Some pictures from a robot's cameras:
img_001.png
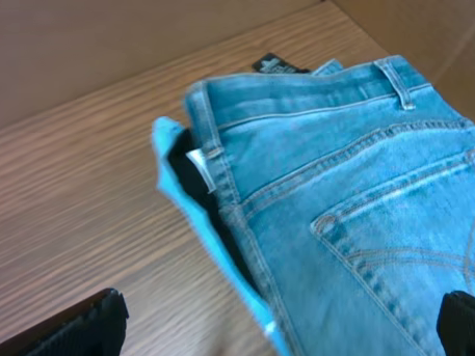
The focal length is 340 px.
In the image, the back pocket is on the right.
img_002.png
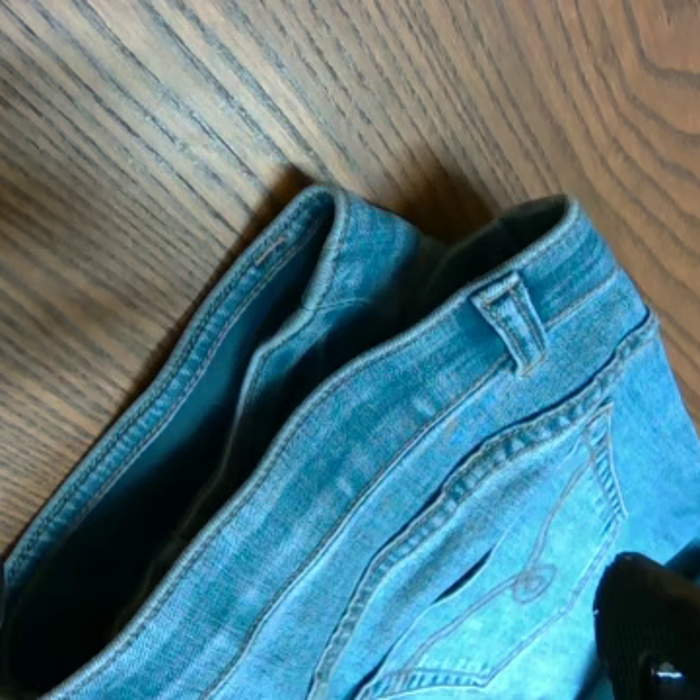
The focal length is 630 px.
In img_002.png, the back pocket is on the right.
